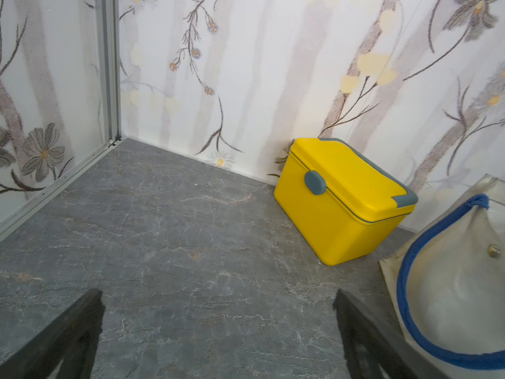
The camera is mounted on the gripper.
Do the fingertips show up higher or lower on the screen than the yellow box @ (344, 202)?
lower

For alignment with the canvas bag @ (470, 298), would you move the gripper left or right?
right

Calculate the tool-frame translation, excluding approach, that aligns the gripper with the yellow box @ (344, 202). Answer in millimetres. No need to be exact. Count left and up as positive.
(-210, -131)

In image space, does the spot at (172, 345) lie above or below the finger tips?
below

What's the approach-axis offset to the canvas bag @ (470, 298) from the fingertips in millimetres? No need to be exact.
113

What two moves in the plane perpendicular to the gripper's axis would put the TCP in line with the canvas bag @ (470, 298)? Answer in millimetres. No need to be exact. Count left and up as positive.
(-293, -157)

